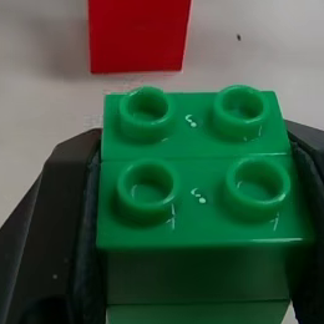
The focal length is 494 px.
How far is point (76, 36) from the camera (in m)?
0.17
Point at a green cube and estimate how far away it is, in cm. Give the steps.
Location: (196, 203)
Opposite edges: (99, 217), (306, 211)
Size in the image = sqrt((306 - 99)**2 + (217 - 211)**2) = 207 px
True size ~ 3.2 cm
Depth = focal length * true size / size in the image = 494 * 3.2 / 207 = 7.6 cm
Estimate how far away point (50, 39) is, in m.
0.17
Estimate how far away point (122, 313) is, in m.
0.09
